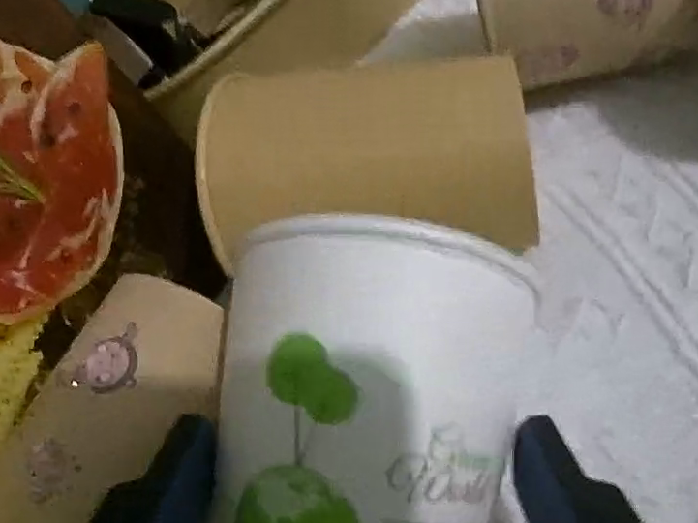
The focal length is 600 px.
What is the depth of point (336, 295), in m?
0.103
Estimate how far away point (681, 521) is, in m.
0.115
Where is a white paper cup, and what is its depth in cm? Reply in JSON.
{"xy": [376, 336], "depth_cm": 10.1}
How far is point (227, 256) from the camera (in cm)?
14.9
